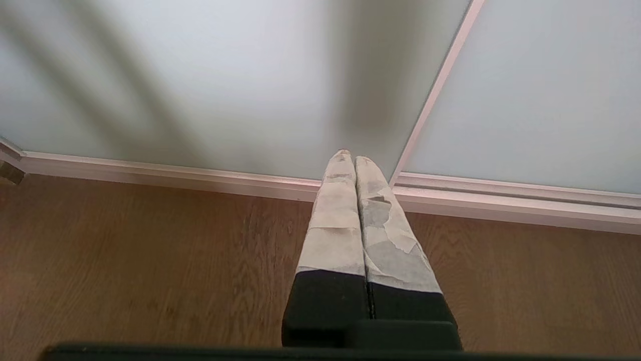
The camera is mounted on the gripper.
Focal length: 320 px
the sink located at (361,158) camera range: can't see any sink
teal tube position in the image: no teal tube in this image
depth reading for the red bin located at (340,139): not in view
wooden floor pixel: (124,260)
